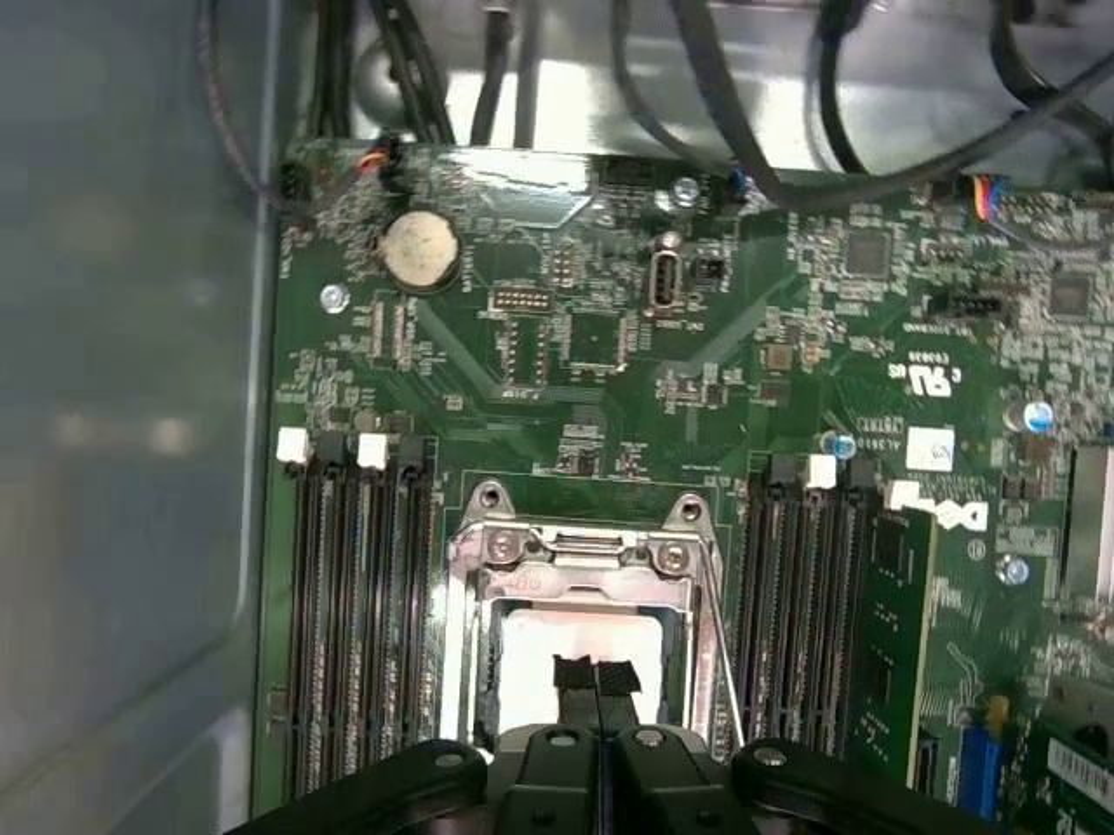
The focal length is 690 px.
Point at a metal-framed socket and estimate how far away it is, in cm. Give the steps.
Location: (583, 554)
Edge pixels: (447, 606), (723, 617)
Span in the image = √((723 − 447)² + (617 − 606)²) = 276 px
Real span ≈ 7.8 cm
Depth = focal length × real span ÷ span in the image = 690 × 7.8 ÷ 276 = 19.5 cm
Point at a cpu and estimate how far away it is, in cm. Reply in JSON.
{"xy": [531, 649], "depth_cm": 18.8}
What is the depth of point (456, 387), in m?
0.194
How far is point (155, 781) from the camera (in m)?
0.153
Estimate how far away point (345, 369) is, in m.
0.193
